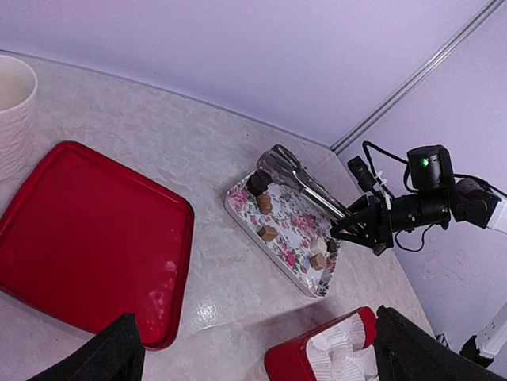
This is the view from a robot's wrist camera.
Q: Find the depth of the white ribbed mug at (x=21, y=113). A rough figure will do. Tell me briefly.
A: Looks like 170 mm.
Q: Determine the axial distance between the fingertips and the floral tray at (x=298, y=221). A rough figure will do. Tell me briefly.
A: The floral tray at (x=298, y=221) is 353 mm ahead.
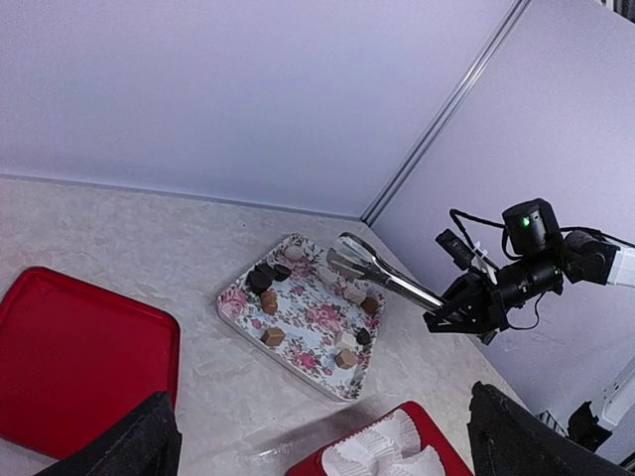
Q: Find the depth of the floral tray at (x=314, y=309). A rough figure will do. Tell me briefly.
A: Looks like 519 mm.
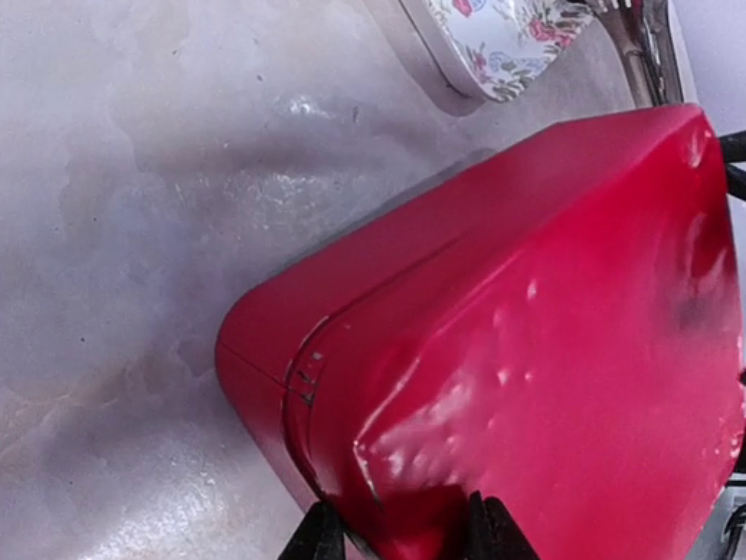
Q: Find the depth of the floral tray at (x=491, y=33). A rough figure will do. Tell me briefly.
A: Looks like 222 mm.
